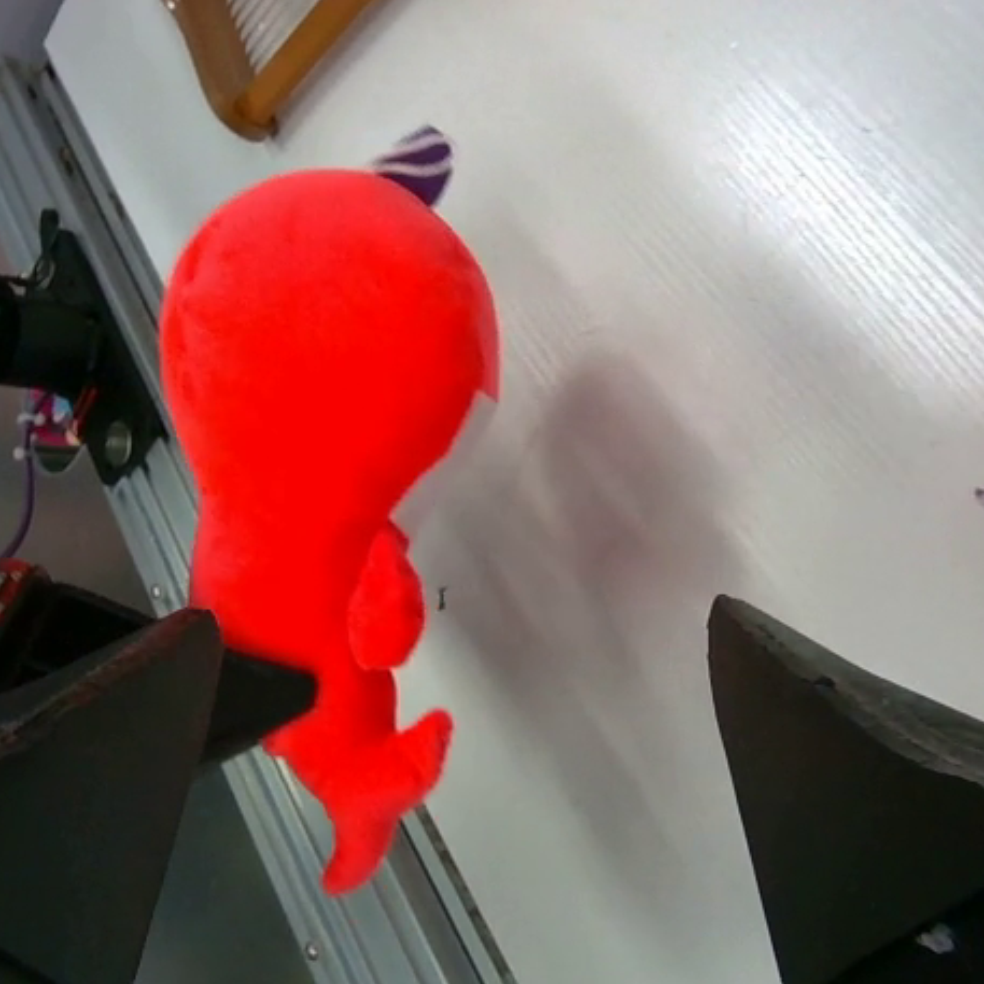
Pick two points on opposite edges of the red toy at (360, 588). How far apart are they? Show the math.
True span: about 19.0 cm
Opposite edges: (306, 173), (392, 833)
Span in the image = sqrt((392 - 306)^2 + (833 - 173)^2) = 666 px
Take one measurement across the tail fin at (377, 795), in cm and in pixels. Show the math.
True span: about 2.0 cm
Opposite edges: (345, 774), (404, 814)
Span in the image = sqrt((404 - 345)^2 + (814 - 774)^2) = 71 px
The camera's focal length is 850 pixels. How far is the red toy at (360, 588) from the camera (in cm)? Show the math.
Distance from the camera = focal length * true span / span in the image = 850 * 19.0 / 666 = 24.2 cm
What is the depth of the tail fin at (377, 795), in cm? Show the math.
Distance from the camera = focal length * true span / span in the image = 850 * 2.0 / 71 = 23.9 cm
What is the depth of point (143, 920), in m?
0.116
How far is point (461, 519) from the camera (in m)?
0.414
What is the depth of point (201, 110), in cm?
53.5
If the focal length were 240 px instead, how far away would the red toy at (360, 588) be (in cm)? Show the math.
Distance from the camera = focal length * true span / span in the image = 240 * 19.0 / 666 = 6.8 cm
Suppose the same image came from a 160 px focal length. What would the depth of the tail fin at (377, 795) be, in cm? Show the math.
Distance from the camera = focal length * true span / span in the image = 160 * 2.0 / 71 = 4.5 cm
